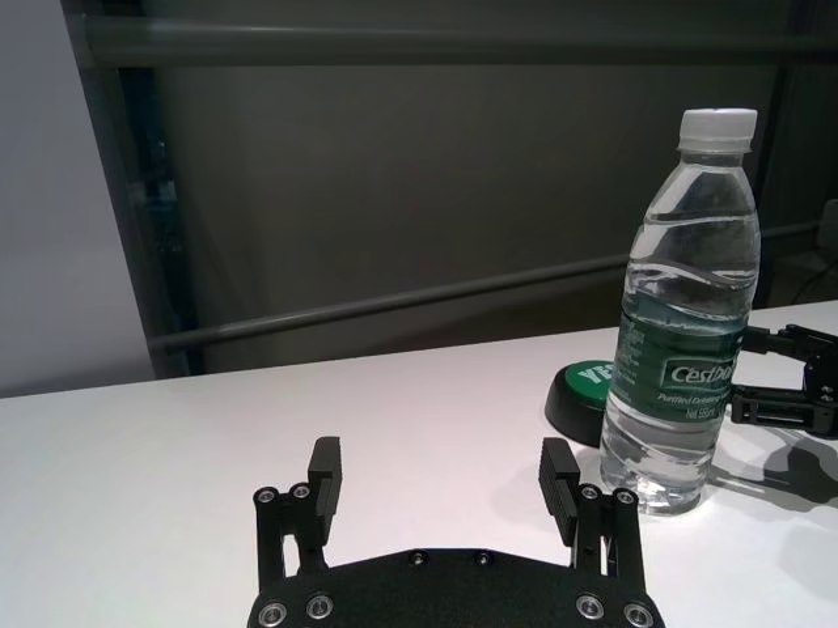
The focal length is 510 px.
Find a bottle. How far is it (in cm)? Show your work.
Position in the image: (680, 353)
Edge pixels: (644, 513), (725, 109)
Apparent span = sqrt((725 - 644)**2 + (513 - 109)**2) = 412 px
True span ~ 23.7 cm
Depth = focal length * true span / apparent span = 510 * 23.7 / 412 = 29.3 cm
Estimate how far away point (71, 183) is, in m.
0.44
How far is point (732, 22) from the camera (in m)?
1.06
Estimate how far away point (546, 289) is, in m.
1.17
